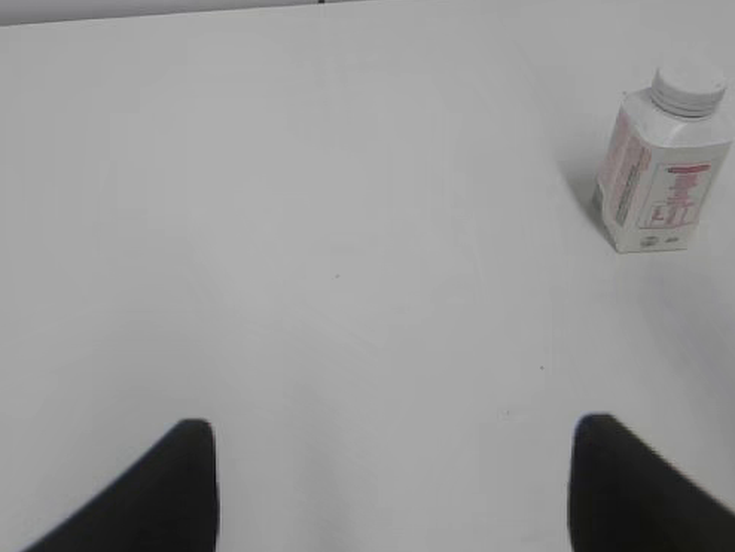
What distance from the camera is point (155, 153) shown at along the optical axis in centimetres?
44.0

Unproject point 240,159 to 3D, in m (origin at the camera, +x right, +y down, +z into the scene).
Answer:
(-0.076, -0.070, 0.437)

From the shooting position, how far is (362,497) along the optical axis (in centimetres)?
29.4

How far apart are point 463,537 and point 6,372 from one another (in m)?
0.214

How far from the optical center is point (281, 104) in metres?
0.474

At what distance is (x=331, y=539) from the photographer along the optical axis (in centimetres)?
28.3

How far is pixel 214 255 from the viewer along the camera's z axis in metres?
0.384

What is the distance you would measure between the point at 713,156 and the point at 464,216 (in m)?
0.127

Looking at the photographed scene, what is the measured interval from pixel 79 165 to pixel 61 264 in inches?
3.12

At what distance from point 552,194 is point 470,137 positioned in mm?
67

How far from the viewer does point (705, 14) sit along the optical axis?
549mm

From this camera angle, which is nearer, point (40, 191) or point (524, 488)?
point (524, 488)

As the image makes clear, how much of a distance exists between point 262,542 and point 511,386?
0.410ft

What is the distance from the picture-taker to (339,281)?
37.1 cm

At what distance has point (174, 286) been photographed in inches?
14.57

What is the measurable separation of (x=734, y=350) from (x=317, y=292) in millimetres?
199

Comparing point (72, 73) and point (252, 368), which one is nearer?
point (252, 368)

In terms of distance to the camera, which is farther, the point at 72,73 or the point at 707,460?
the point at 72,73

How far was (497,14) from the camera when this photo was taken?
1.808ft

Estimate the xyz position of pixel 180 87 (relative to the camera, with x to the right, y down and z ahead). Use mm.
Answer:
(-124, -126, 488)

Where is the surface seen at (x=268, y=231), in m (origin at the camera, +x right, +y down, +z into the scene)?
(-0.054, -0.024, 0.396)
